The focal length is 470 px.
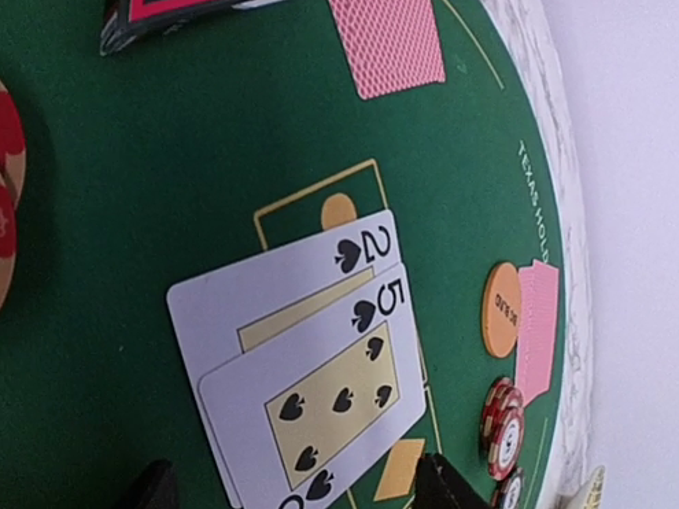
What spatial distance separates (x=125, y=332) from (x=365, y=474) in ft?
0.332

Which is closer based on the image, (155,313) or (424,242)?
(155,313)

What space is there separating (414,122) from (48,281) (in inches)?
5.55

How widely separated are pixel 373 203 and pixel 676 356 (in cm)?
45.0

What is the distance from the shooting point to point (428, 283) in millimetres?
181

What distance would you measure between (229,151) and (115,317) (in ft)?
0.158

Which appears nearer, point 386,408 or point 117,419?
point 117,419

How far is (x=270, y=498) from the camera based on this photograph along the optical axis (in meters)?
0.119

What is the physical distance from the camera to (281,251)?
0.124 m

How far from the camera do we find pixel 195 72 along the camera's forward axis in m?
0.103

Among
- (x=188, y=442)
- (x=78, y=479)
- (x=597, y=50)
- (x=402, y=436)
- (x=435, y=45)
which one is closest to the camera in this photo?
(x=78, y=479)

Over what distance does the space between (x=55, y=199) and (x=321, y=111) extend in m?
0.082

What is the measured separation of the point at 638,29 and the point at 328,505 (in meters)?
0.435

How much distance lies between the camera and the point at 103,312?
8.7cm

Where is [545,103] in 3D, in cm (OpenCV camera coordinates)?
(16.1, -11.5, 33.1)

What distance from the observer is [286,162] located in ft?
0.411

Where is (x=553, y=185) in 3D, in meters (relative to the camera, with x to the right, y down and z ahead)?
(0.158, -0.049, 0.323)

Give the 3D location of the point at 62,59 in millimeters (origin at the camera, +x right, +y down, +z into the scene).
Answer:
(-55, -40, 78)

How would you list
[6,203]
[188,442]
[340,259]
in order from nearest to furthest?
[6,203], [188,442], [340,259]

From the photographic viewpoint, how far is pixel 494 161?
0.770ft

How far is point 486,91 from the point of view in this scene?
9.16 inches

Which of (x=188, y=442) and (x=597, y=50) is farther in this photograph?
(x=597, y=50)

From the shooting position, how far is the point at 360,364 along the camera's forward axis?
148 mm
